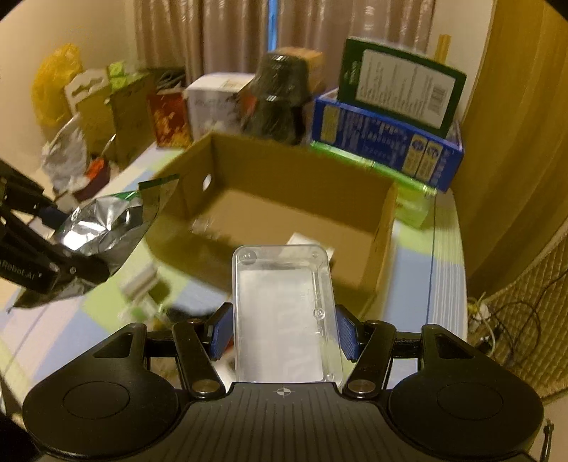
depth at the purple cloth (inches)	No purple cloth visible.
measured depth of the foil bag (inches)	6.5
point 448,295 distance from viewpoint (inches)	15.4
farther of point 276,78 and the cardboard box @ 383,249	point 276,78
